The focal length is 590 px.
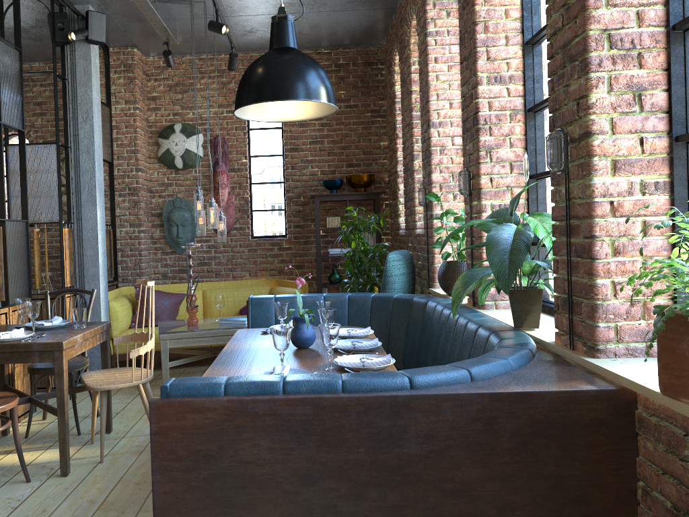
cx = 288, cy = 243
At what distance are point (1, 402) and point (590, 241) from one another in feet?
9.13

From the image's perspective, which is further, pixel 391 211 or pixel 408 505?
pixel 391 211

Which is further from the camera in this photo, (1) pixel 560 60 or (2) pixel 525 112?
(2) pixel 525 112

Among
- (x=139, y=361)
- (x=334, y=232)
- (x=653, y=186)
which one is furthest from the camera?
(x=334, y=232)

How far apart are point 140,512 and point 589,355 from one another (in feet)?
6.66

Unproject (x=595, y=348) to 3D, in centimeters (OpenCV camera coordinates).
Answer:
(97, 33, 187)

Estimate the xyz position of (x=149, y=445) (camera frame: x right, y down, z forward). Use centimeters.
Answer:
(-84, 123, 360)

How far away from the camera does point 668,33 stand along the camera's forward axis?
6.01ft

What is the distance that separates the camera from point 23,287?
4309mm

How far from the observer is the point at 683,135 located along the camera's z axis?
1.79 meters

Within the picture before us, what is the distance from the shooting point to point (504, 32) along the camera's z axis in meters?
3.05

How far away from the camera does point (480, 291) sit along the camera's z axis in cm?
265

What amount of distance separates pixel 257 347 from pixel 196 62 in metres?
4.47

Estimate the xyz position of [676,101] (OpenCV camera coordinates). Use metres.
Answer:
(1.20, -0.44, 1.83)

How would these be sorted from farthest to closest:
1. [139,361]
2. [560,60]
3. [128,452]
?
[139,361], [128,452], [560,60]

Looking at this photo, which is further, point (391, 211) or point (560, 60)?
point (391, 211)

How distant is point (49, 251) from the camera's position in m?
6.76

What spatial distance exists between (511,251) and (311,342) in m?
1.17

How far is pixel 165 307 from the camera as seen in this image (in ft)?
19.4

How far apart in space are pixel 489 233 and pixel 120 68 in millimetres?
5125

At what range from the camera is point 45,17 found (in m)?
5.45

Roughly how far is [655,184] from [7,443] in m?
3.75

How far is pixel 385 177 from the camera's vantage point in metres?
6.61
